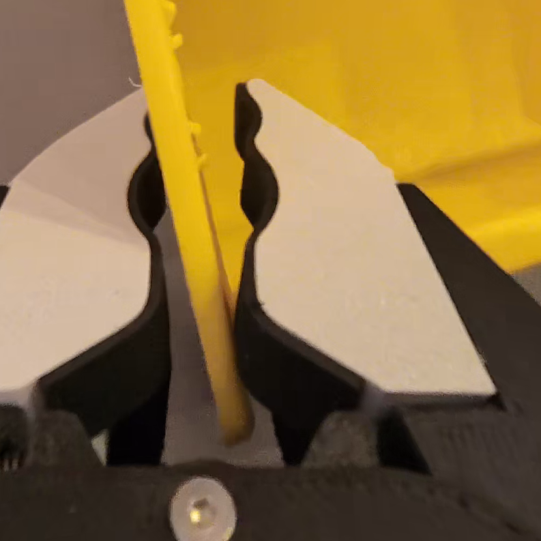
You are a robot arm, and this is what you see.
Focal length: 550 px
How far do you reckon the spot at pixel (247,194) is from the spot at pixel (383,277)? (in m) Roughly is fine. 0.04 metres
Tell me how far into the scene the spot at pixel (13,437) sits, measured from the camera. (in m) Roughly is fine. 0.07 metres
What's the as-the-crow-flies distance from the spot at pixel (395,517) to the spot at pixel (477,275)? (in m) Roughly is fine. 0.04 metres
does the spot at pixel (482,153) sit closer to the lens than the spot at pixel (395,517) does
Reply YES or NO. NO
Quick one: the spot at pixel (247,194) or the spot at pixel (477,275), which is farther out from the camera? the spot at pixel (247,194)
